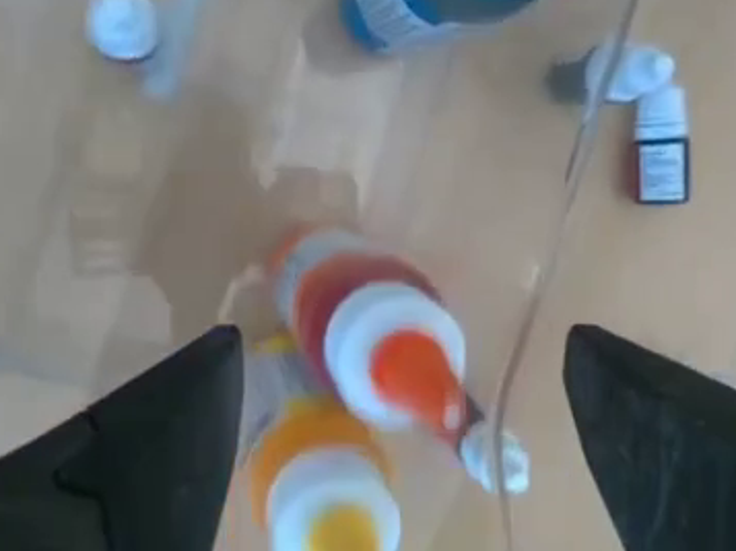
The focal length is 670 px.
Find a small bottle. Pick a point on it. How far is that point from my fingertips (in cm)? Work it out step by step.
Where the fingertips would meet: at (399, 358), depth ≈ 10.9 cm
Small bottle: at (660, 172), depth ≈ 23.4 cm
Forward = object depth − fingertip depth = 23.4 − 10.9 = 12.5 cm
Right of the fingertips ≈ 10.4 cm
Down from the fingertips ≈ -4.4 cm
Distance = √(forward² + right² + down²) = √(12.5² + 10.4² + (-4.4)²) = 16.8 cm
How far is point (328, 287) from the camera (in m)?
0.155
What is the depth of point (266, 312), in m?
0.232
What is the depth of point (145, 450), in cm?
7.0
